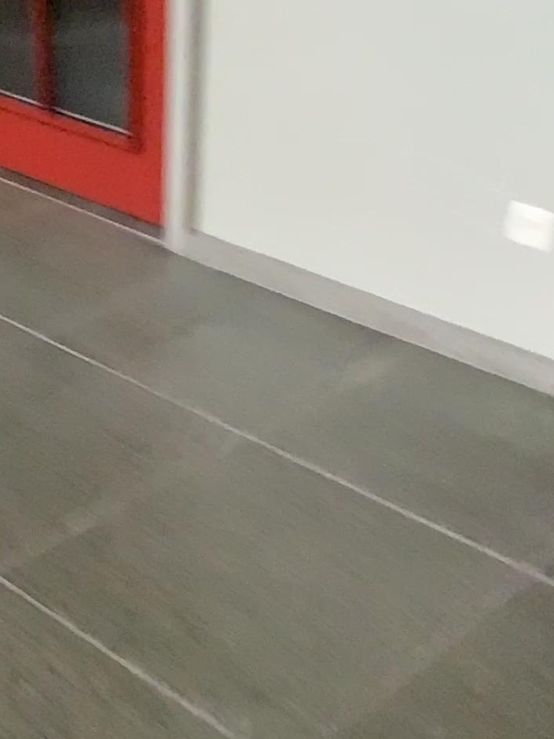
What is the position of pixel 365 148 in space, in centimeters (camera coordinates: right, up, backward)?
(21, 53, -305)

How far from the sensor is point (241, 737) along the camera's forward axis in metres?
1.83

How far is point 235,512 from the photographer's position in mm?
2360

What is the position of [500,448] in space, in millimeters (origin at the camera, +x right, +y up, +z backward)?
(466, -167, -2649)

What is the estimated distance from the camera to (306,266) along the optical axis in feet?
10.7

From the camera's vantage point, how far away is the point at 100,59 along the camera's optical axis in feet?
13.9

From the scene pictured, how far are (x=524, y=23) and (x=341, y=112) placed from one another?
1.73 ft

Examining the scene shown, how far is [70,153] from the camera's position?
3.83 metres

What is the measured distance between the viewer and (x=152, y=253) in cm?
352

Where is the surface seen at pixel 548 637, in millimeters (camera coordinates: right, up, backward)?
(450, -446, -2093)

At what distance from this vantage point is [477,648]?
2052mm

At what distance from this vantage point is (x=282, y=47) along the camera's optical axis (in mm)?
3117

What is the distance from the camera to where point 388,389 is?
2.87m
